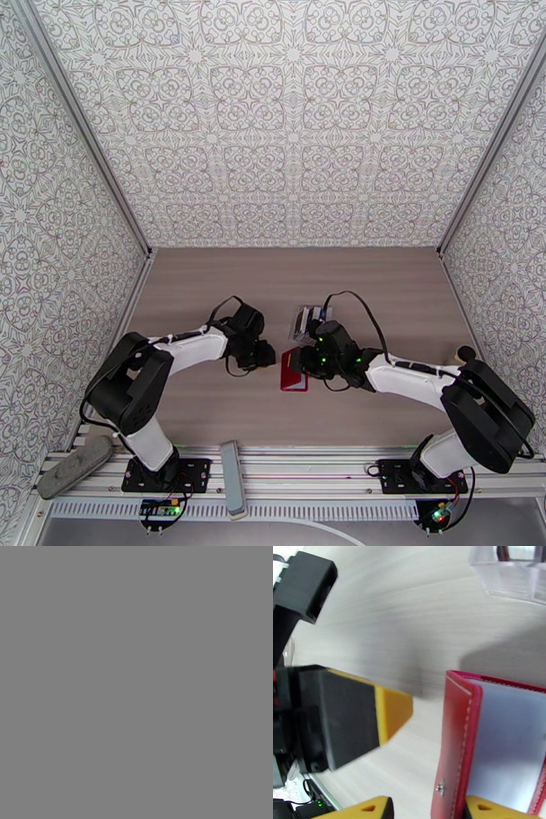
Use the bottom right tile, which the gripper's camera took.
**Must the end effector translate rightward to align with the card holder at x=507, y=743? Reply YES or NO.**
YES

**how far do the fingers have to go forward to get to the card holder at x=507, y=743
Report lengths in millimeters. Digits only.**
32

